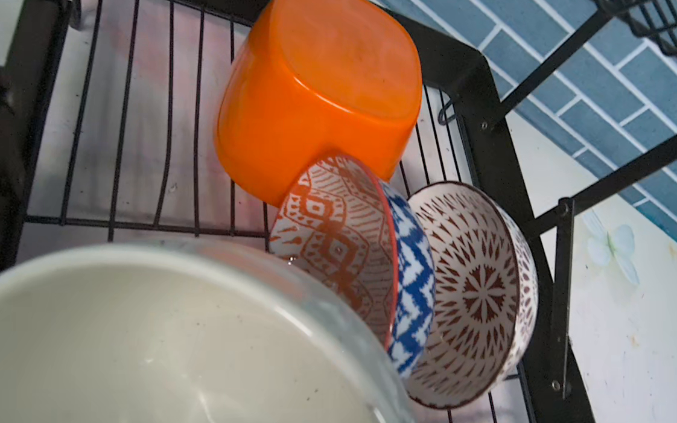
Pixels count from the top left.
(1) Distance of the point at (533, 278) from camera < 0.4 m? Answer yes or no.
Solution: Yes.
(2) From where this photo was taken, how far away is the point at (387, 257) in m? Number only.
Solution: 0.162
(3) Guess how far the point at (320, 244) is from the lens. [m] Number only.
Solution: 0.211
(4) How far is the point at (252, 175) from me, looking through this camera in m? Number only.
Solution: 0.233
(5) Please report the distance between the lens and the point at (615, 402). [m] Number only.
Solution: 0.324
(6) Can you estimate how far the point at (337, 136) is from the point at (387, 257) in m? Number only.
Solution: 0.069
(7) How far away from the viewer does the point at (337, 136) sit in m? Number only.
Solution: 0.204
